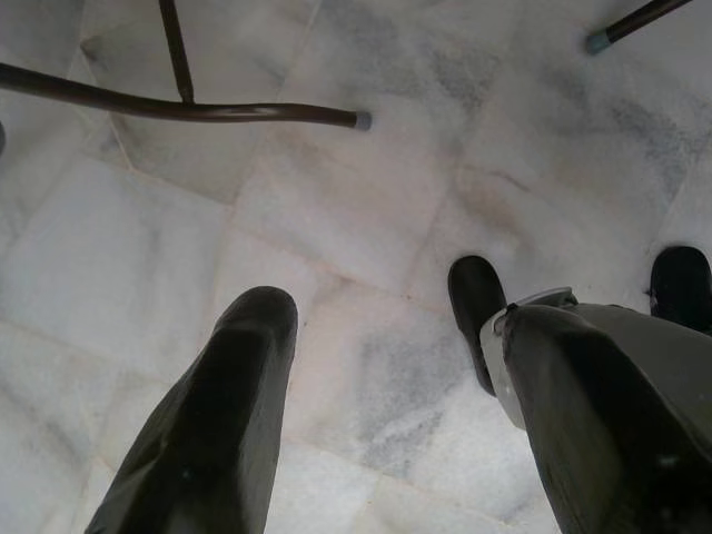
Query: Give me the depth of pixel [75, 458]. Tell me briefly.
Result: From where the picture was taken, pixel [75, 458] is about 66.8cm away.
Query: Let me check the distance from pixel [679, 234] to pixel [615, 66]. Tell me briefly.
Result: Straight-line distance, pixel [679, 234] to pixel [615, 66]: 23.6cm.
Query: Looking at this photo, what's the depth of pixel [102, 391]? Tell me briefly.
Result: The distance from the camera to pixel [102, 391] is 66.0cm.
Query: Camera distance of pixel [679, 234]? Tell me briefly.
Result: Relative to the camera, pixel [679, 234] sits at a depth of 59.2cm.
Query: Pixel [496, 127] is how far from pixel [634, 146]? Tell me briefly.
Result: The real-world distance between pixel [634, 146] and pixel [496, 127] is approximately 18.2cm.
